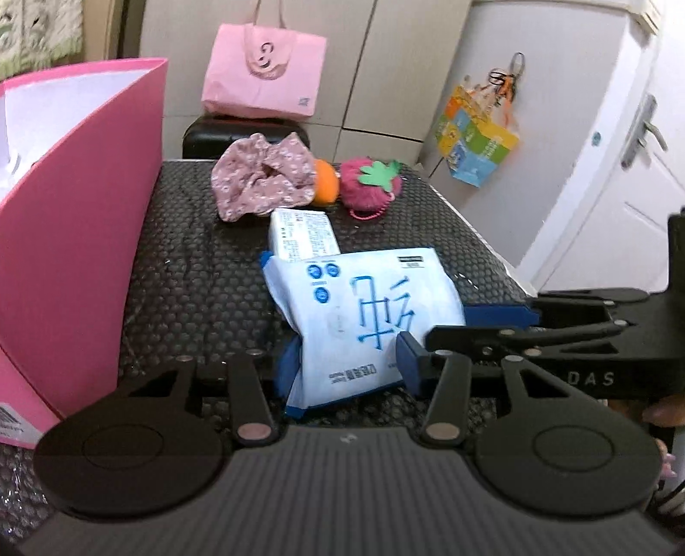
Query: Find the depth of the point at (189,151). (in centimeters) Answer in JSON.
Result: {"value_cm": 72.6}
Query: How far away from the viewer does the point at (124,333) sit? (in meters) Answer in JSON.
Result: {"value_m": 0.144}
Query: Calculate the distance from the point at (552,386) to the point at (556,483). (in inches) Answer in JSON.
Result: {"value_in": 1.6}
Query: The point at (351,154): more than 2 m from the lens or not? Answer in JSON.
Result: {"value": false}
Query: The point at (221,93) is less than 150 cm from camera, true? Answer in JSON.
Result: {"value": true}
